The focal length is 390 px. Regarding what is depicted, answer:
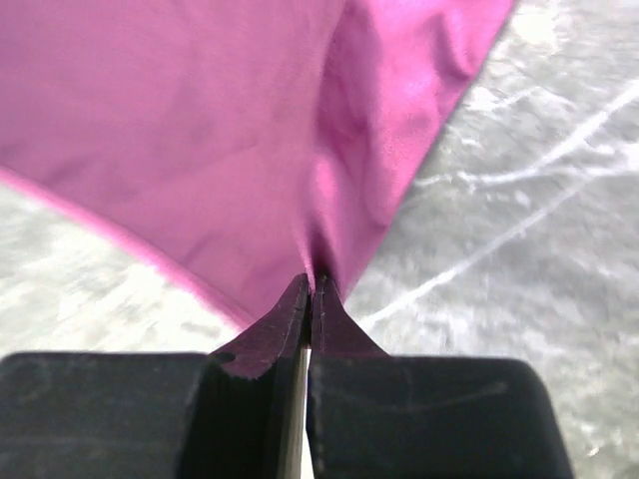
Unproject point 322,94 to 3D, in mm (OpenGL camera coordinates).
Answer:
(-2, 69, -188)

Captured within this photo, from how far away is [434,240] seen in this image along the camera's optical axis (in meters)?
0.205

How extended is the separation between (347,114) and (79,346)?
0.797 feet

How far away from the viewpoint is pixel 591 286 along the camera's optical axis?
0.202 m

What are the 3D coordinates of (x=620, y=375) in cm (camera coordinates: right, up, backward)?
(16.6, -7.8, -22.0)

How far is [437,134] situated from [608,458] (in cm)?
23.1

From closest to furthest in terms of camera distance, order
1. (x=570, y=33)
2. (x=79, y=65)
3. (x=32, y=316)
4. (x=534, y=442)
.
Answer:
(x=534, y=442) → (x=570, y=33) → (x=79, y=65) → (x=32, y=316)

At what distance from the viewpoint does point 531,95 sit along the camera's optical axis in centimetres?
17.3

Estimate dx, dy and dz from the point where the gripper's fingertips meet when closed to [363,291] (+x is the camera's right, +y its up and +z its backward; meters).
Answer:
(0.026, -0.012, -0.073)

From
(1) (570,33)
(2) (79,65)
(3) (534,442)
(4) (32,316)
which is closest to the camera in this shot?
(3) (534,442)

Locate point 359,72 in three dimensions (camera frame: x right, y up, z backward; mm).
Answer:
(15, 76, -180)

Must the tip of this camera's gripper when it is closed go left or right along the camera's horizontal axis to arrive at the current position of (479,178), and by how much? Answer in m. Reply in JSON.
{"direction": "right", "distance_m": 0.079}

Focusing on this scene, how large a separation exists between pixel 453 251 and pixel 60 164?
0.223m

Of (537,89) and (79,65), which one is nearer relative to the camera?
(537,89)

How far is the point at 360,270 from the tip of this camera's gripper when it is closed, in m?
0.068

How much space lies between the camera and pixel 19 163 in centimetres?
22.2

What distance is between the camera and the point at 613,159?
17.8cm

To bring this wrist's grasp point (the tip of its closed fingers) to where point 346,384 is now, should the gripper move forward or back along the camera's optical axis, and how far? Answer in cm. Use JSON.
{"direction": "back", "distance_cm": 11.7}

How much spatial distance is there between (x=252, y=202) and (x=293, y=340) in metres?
0.139

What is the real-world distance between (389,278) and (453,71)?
0.109m

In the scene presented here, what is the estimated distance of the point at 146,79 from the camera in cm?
19.6

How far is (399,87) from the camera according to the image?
178 mm

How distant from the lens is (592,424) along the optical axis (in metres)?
0.235

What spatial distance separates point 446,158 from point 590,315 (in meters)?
0.118

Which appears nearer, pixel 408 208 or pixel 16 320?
pixel 408 208

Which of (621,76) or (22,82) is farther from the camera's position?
(22,82)

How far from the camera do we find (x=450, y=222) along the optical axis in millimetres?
200
